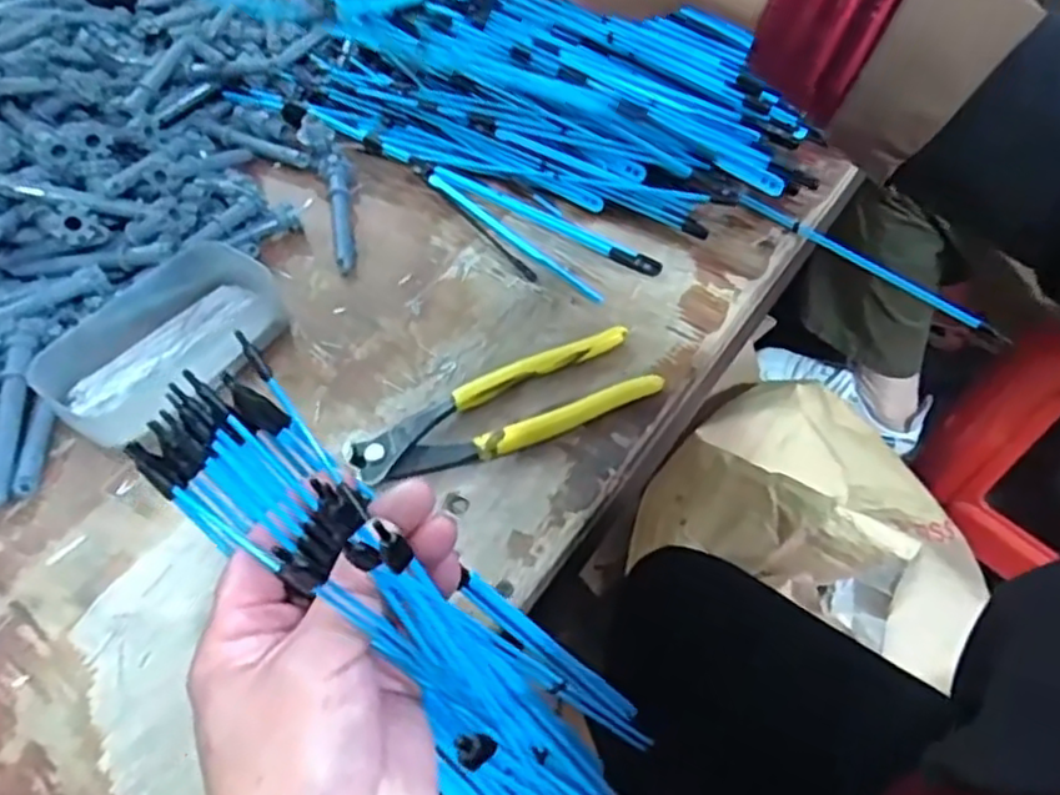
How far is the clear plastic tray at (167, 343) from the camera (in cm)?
43.2
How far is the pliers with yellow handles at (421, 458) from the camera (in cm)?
42.2
